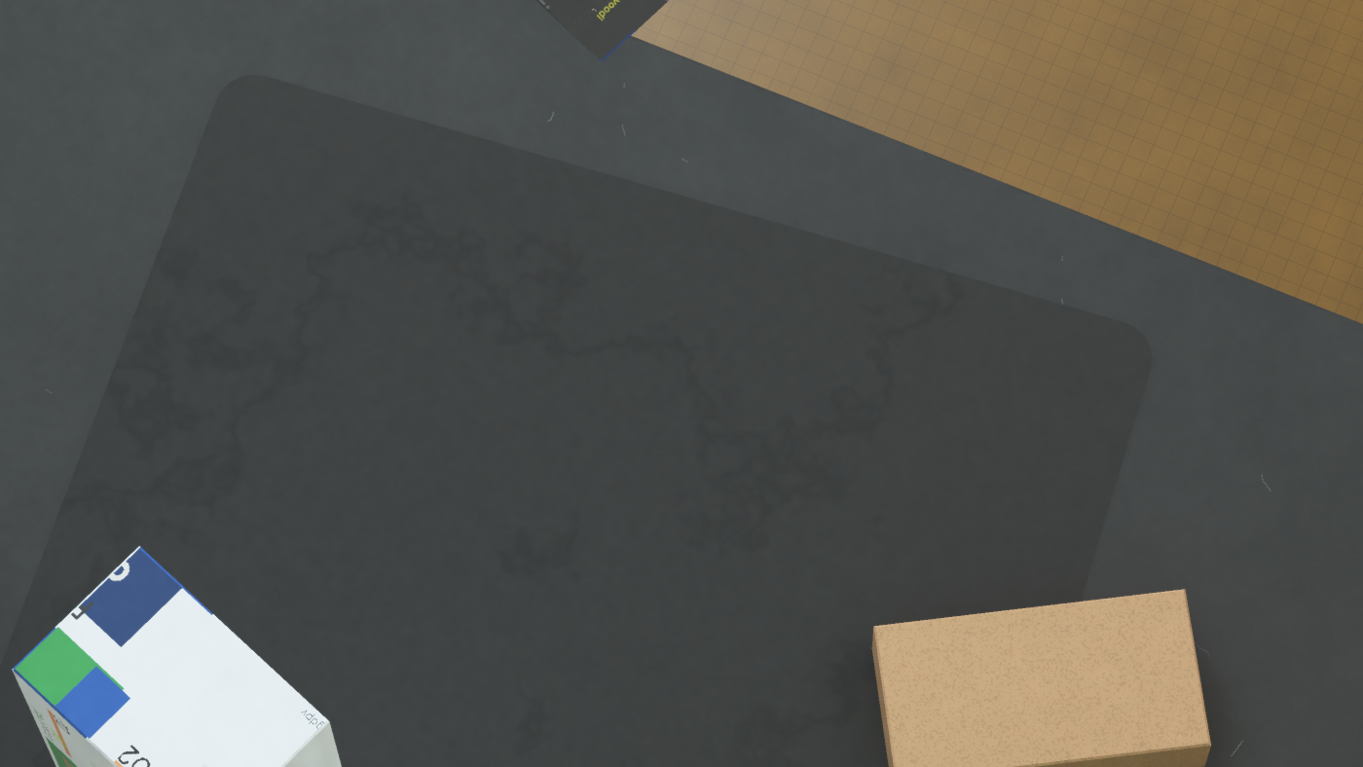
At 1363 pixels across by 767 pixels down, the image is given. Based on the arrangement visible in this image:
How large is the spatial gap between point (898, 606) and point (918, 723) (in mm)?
62

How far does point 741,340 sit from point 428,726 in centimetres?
19.6

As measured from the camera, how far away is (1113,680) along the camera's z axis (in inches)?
72.32

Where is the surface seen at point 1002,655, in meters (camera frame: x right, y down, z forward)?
(0.119, 0.101, 1.841)

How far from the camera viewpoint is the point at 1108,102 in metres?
2.68

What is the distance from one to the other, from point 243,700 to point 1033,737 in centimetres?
31.0

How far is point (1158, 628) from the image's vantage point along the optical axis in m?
1.84

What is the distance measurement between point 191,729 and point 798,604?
0.28 m

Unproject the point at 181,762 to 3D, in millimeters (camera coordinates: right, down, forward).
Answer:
(-171, 129, 1690)

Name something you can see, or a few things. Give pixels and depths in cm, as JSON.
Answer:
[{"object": "box", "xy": [1046, 686], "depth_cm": 183.6}]

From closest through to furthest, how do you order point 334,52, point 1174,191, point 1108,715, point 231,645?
1. point 231,645
2. point 1108,715
3. point 334,52
4. point 1174,191

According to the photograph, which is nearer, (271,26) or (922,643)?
(922,643)

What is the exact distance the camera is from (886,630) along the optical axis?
1845 millimetres

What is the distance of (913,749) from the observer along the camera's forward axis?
71.98 inches

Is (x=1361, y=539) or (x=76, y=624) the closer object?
(x=76, y=624)

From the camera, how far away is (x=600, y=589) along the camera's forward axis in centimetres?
188.2

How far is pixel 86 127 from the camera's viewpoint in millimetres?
1954

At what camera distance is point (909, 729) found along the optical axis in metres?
1.83
